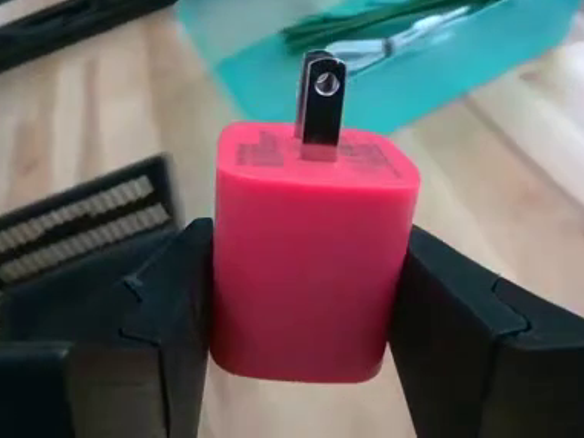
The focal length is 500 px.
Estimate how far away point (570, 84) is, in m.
0.33
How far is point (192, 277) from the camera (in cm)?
7.8
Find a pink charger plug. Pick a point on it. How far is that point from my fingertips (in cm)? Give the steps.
Where the fingertips would meet: at (304, 244), depth ~ 10.9 cm
Pink charger plug: at (318, 179), depth ~ 8.2 cm
Ahead = object depth - fingertip depth = 8.2 - 10.9 = -2.7 cm
Right of the fingertips ~ 0.0 cm
Down from the fingertips ~ -1.5 cm
Total distance = sqrt(ahead**2 + right**2 + down**2) = sqrt((-2.7)**2 + 0.0**2 + (-1.5)**2) = 3.1 cm
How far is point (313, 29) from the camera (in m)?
0.41
